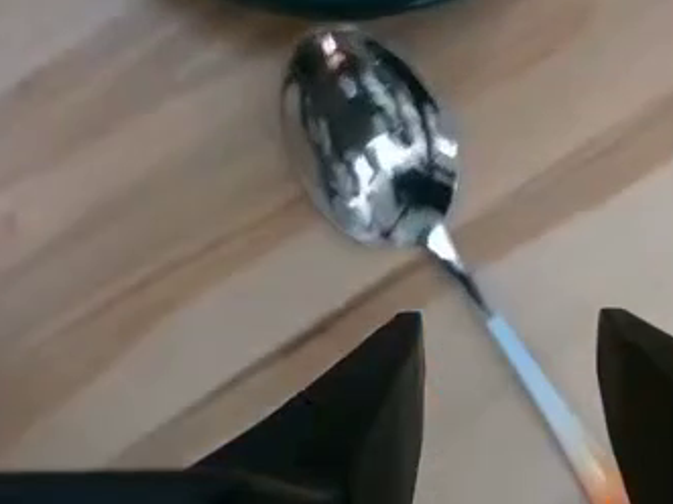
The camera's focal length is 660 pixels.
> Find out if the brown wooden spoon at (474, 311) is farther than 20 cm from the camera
no brown wooden spoon in view
